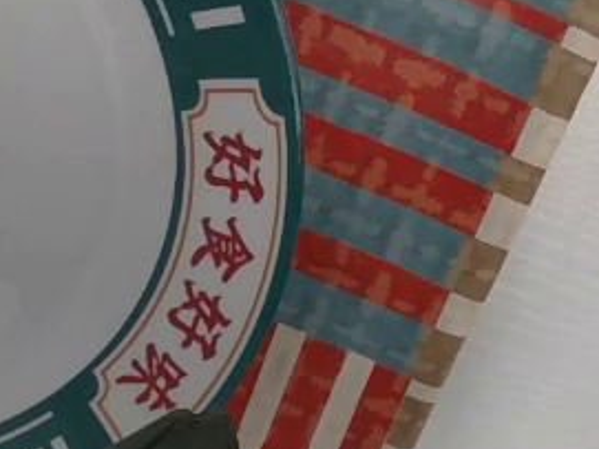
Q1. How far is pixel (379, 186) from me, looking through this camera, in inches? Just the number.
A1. 8.7

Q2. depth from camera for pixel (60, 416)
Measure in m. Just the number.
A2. 0.227

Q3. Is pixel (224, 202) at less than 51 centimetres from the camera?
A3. Yes

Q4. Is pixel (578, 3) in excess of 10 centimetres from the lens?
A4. Yes

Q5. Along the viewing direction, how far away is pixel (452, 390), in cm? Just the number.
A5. 24.3

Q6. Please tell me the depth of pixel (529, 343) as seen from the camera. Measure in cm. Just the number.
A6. 23.9

